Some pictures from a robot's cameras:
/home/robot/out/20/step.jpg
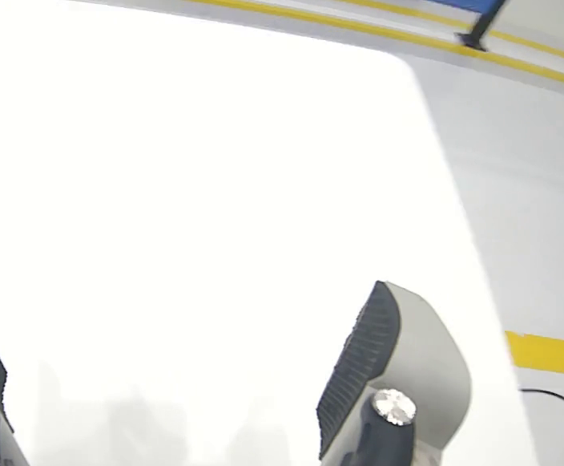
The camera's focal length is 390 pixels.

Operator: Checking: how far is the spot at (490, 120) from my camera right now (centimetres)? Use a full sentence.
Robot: The spot at (490, 120) lies at roughly 183.8 centimeters from the camera.
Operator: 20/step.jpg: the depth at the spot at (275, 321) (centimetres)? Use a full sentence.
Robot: The spot at (275, 321) has a depth from the camera of 23.4 centimeters.
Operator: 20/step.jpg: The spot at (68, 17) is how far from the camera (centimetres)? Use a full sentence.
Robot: Looking through the camera, the spot at (68, 17) is about 38.9 centimeters away.
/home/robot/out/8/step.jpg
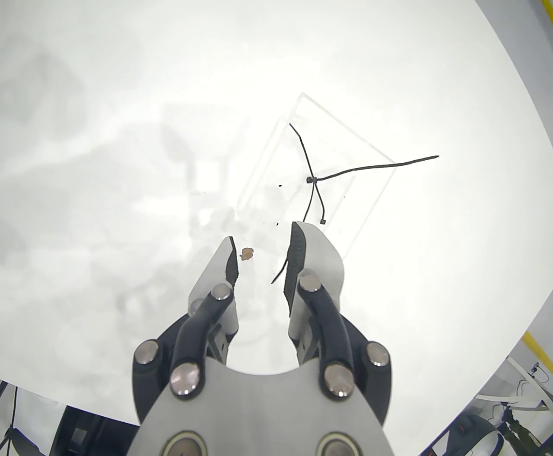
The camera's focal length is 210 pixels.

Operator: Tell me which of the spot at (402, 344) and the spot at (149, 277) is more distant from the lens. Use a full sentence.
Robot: For the spot at (402, 344) versus the spot at (149, 277), the deeper object is the spot at (402, 344).
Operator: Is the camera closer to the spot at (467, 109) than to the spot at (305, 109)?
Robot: No.
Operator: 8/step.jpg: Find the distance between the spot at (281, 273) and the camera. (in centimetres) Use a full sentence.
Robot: Measured from the camera, the spot at (281, 273) is 21.1 centimeters away.
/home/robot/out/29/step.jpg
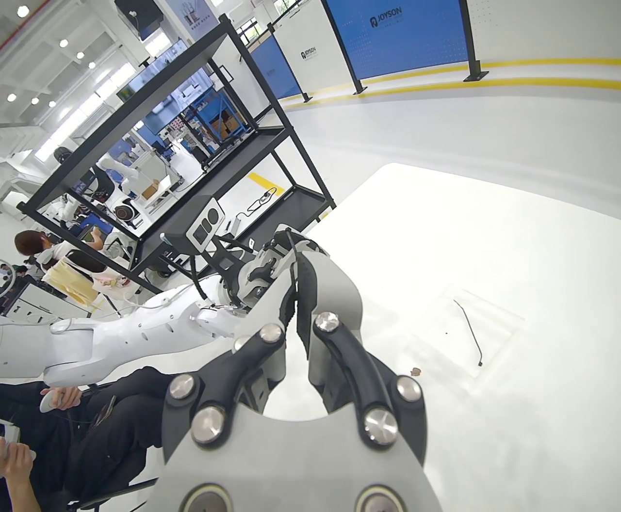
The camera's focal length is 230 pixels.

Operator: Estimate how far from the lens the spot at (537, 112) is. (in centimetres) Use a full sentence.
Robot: Along the camera's viewing axis, the spot at (537, 112) is 131.8 centimeters out.
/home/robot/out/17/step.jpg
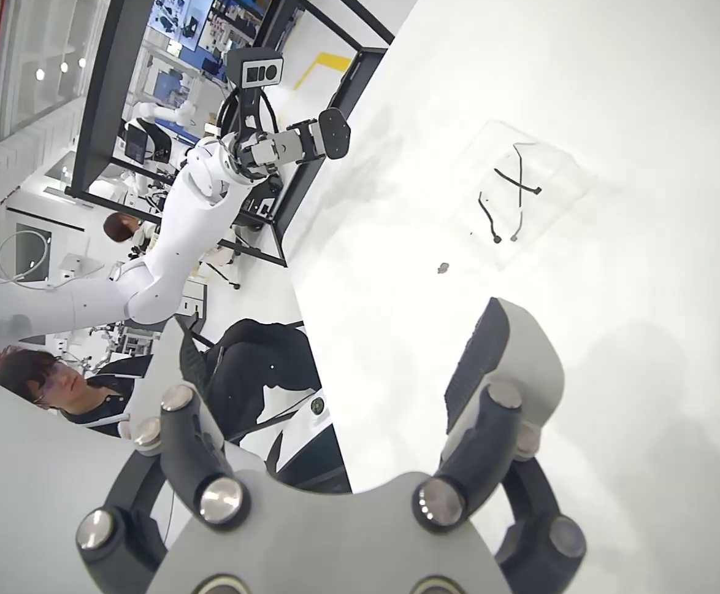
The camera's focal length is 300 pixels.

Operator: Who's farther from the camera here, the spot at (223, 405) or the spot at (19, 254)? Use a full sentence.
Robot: Between the spot at (19, 254) and the spot at (223, 405), the one that lies farther from the camera is the spot at (19, 254).
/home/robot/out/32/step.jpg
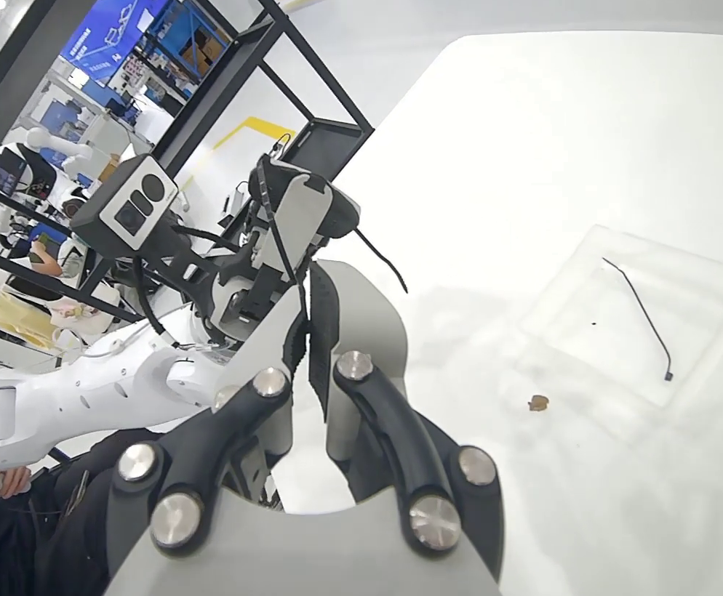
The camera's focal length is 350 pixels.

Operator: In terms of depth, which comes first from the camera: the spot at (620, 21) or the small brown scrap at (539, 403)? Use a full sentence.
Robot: Between the spot at (620, 21) and the small brown scrap at (539, 403), the one more in the foreground is the small brown scrap at (539, 403).
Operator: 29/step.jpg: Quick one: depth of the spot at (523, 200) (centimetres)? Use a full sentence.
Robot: From where the picture was taken, the spot at (523, 200) is about 38.1 centimeters away.
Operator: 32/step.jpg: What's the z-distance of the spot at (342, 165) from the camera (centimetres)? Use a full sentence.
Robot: Relative to the camera, the spot at (342, 165) sits at a depth of 89.8 centimeters.
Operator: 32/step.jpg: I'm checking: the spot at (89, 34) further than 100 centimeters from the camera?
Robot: Yes.
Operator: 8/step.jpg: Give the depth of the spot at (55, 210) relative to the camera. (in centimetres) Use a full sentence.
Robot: The spot at (55, 210) lies at roughly 15.8 centimeters from the camera.
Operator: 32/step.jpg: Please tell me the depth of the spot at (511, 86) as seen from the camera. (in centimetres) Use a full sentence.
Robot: Seen from the camera, the spot at (511, 86) lies at a depth of 41.9 centimeters.
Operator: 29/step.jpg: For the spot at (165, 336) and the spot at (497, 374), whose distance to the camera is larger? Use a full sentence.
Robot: Comparing the spot at (497, 374) and the spot at (165, 336), the more distant object is the spot at (165, 336).
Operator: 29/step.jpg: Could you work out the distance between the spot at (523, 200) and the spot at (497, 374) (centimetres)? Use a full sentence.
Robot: The distance of the spot at (523, 200) from the spot at (497, 374) is about 29.6 centimeters.
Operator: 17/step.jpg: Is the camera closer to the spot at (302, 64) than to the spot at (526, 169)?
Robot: No.
